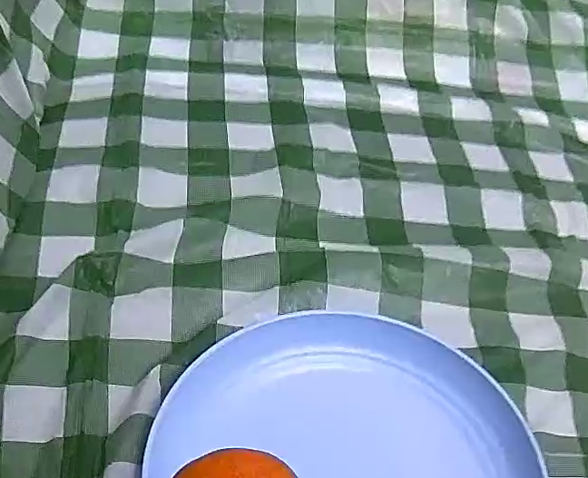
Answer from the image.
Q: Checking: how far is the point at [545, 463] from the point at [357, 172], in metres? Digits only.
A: 0.237
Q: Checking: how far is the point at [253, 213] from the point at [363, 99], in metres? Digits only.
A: 0.169
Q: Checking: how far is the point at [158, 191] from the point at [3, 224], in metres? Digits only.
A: 0.109
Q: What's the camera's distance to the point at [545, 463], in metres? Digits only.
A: 0.342
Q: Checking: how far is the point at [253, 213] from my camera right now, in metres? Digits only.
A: 0.430
